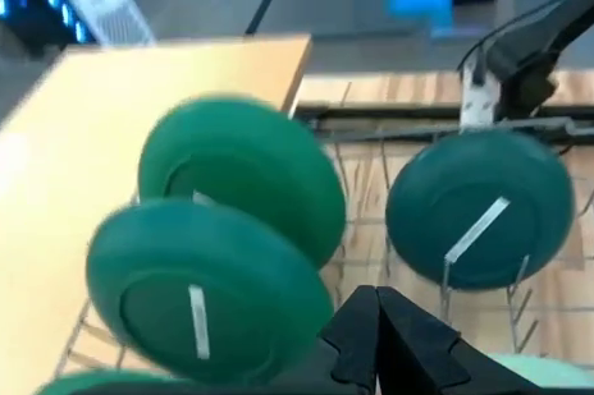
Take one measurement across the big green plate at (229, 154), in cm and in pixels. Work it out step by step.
Actual size: about 22.1 cm
Opposite edges: (152, 132), (344, 205)
Apparent size = sqrt((344 - 152)^2 + (205 - 132)^2) = 205 px
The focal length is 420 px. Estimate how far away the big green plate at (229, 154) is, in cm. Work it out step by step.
Depth = focal length * actual size / apparent size = 420 * 22.1 / 205 = 45.3 cm
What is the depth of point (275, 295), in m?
0.347
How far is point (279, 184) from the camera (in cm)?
42.6
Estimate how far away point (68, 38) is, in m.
2.621
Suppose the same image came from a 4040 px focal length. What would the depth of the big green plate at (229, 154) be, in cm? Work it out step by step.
Depth = focal length * actual size / apparent size = 4040 * 22.1 / 205 = 435.5 cm
